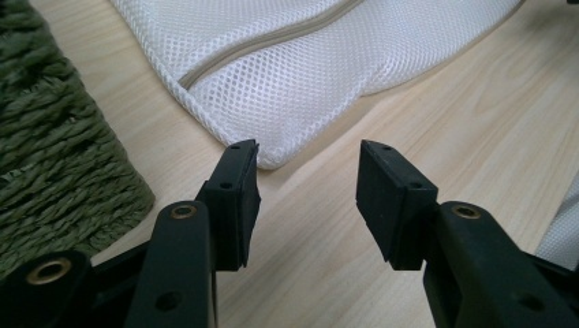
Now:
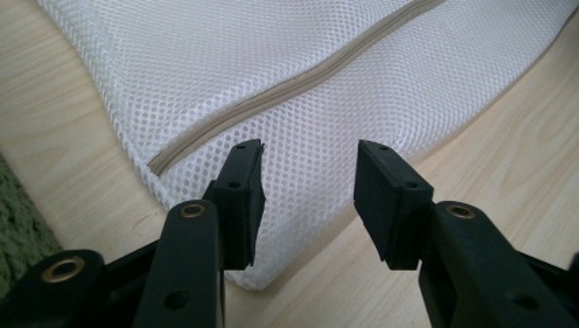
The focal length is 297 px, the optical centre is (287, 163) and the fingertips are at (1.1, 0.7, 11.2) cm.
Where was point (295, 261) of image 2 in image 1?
[303, 154]
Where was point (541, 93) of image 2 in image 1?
[509, 42]
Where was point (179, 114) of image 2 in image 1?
[204, 42]
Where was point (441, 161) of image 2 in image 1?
[424, 90]
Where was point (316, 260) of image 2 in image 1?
[320, 156]
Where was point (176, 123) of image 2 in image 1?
[202, 49]
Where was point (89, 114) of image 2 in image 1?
[124, 49]
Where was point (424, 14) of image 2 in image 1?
out of view
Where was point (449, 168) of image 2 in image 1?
[431, 95]
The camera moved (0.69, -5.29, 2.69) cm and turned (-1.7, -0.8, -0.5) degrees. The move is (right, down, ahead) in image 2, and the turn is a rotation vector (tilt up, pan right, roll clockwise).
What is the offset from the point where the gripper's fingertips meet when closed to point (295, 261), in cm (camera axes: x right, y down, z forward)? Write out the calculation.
In image 1: (303, 154)
Lens distortion: small
Corrected for the turn = (303, 154) rotated by (1.7, 0.8, 0.5) degrees = (307, 145)
Shift in y = 145 − 261 = -116 px
Pixels from centre = 145 − 163 = -18 px
Depth = (focal length × move down − pixels from centre × move ahead) ÷ shift = (297 × (-5.29) − (-18) × 2.69) ÷ (-116) = (-1571.13 − (-48.42)) ÷ (-116) = -1522.71 ÷ (-116) = 13.1 cm
Right of the camera = (x − centre x) × depth ÷ focal length = (295 − 287) × 13.1 ÷ 297 = 0.4 cm
Down from the camera = (y − centre y) × depth ÷ focal length = (261 − 163) × 13.1 ÷ 297 = 4.3 cm
Offset = (right, down, depth) − fingertips = (0.4, 4.3, 13.1) − (1.1, 0.7, 11.2) = (-0.7, 3.6, 1.9) cm
Between the fingers? no
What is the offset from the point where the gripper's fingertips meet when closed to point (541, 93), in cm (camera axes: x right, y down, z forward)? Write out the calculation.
In image 1: (509, 42)
Lens distortion: small
Corrected for the turn = (509, 42) rotated by (1.7, 0.8, 0.5) degrees = (520, 32)
Shift in y = 32 − 93 = -61 px
Pixels from centre = 32 − 163 = -131 px
Depth = (focal length × move down − pixels from centre × move ahead) ÷ shift = (297 × (-5.29) − (-131) × 2.69) ÷ (-61) = (-1571.13 − (-352.39)) ÷ (-61) = -1218.74 ÷ (-61) = 20.0 cm
Right of the camera ≈ 17.3 cm
Down from the camera ≈ -4.8 cm
Offset = (right, down, depth) − fingertips = (17.3, -4.8, 20.0) − (1.1, 0.7, 11.2) = (16.2, -5.5, 8.8) cm
Between the fingers? no
